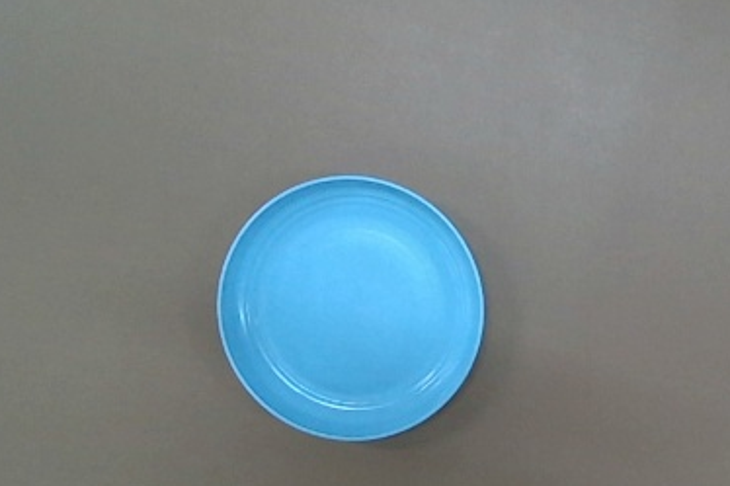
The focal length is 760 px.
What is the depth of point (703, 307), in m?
0.578
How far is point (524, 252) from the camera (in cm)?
57.8
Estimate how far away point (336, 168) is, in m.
0.576
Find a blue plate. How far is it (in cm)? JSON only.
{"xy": [348, 301], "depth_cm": 57.9}
